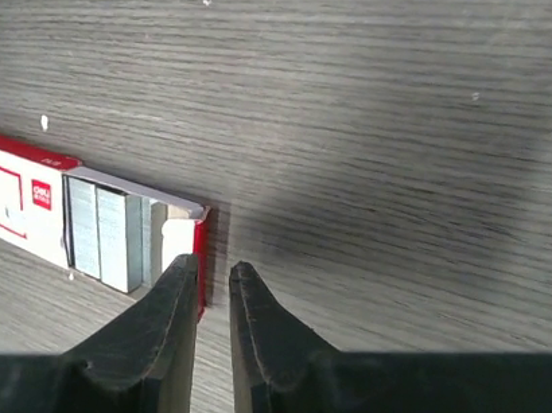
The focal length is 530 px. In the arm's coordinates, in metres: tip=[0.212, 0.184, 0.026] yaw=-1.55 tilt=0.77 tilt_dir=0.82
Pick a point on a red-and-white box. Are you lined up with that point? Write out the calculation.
Red-and-white box: pixel (6, 182)
Spot straight below the gripper: (235, 253)
Offset right in the image ≈ -0.092 m
Offset up in the image ≈ 0.008 m
Image right, in the arm's axes = (cos(yaw), sin(yaw)) = (cos(-1.55), sin(-1.55)) = (0.021, -1.000)
Image up, in the arm's axes = (-sin(yaw), cos(yaw)) = (1.000, 0.021)
Move = offset right * image right + offset up * image up = -0.092 * (0.021, -1.000) + 0.008 * (1.000, 0.021) = (0.006, 0.092) m
Target = tip + move = (0.212, 0.184) + (0.006, 0.092) = (0.218, 0.276) m
Distance to move = sqrt(0.006^2 + 0.092^2) = 0.092 m
Lined up (within 0.02 m)? 0.092 >= 0.02, so no
